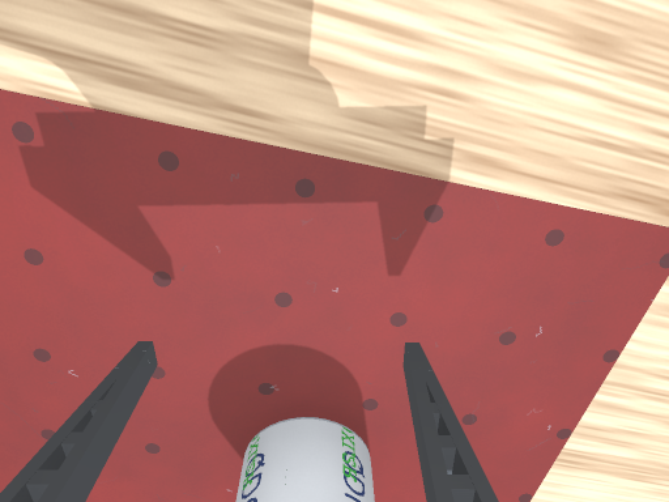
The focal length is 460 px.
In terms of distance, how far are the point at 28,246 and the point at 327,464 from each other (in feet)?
0.413

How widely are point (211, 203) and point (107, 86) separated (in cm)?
4.3

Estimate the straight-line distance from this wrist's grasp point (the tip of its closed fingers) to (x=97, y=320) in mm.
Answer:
78

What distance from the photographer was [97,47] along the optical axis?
12.6 centimetres

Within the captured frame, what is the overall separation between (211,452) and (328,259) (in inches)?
4.15

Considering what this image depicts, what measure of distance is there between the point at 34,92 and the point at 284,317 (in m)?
0.102

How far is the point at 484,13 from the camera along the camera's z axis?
12.4 cm

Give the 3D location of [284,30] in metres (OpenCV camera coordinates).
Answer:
(-0.014, -0.059, 0.125)

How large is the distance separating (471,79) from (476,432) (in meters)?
0.141

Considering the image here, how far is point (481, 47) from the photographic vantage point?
12.8 cm

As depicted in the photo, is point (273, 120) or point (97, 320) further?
point (97, 320)

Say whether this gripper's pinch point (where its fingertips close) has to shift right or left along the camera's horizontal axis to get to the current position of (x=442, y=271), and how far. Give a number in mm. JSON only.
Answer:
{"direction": "right", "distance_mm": 53}

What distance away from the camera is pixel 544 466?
0.668 feet

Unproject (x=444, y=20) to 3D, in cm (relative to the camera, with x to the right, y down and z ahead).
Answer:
(3.0, -6.2, 12.5)

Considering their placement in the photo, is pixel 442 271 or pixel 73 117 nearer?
pixel 73 117

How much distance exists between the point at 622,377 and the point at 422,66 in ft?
0.472

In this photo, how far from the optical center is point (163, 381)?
179mm

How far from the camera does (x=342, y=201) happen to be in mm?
147

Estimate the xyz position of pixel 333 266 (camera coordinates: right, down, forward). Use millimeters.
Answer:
(0, 5, 157)

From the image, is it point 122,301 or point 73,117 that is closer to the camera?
point 73,117

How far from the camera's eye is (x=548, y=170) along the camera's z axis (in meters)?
0.144

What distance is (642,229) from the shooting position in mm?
153

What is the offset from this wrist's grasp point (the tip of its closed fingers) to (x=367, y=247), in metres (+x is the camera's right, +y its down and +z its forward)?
(0.027, -0.030, 0.023)

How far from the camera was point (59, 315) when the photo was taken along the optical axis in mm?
165
